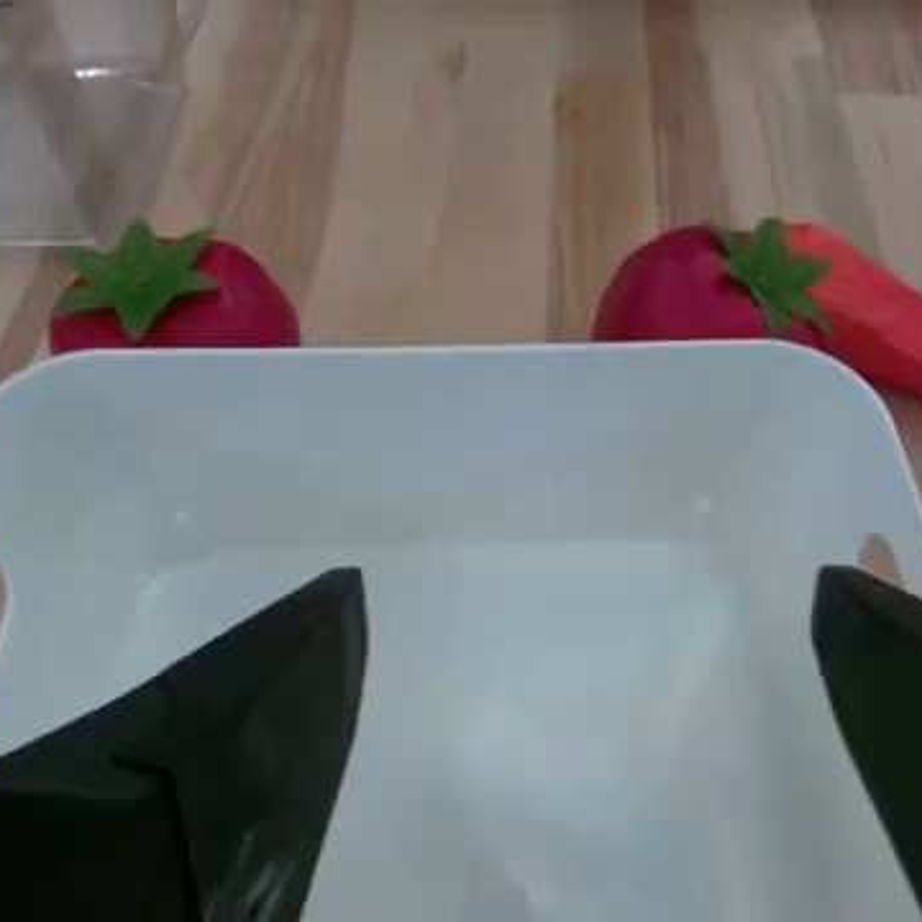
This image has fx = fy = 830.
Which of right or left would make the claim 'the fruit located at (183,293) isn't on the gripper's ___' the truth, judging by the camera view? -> right
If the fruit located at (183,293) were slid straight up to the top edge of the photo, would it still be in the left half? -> yes
